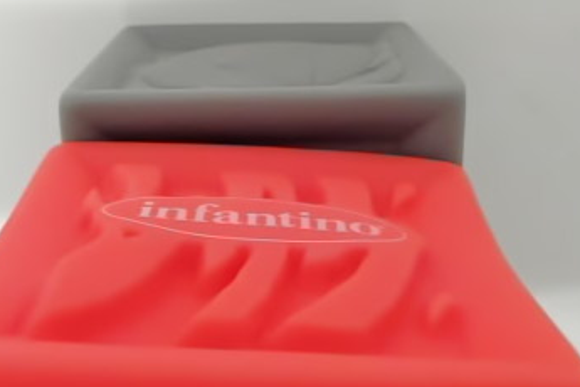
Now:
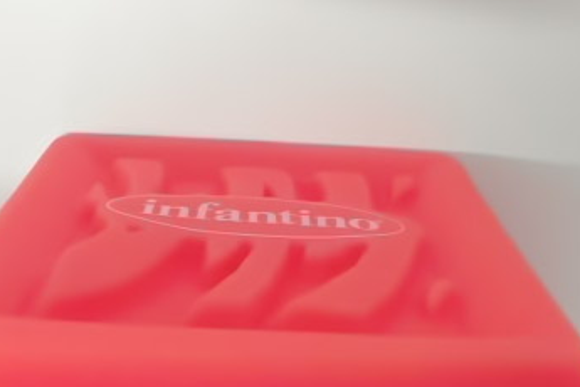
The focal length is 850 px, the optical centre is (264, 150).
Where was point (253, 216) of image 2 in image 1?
moved
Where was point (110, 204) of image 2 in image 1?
moved
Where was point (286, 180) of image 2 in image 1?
moved
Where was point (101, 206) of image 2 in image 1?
moved
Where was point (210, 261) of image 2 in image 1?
moved
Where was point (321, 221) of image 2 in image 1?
moved
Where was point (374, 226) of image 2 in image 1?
moved
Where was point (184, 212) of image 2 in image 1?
moved
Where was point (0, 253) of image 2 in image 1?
moved
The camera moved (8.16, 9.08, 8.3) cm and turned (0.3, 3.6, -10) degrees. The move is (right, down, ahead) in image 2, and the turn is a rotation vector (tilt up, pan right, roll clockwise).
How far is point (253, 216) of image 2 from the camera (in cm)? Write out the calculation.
Same point in image 1: it moved, so can't triangulate
Depth by eye ~ 9.2 cm
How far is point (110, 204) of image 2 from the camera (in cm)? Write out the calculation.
Same point in image 1: it moved, so can't triangulate
Depth by eye ~ 9.3 cm
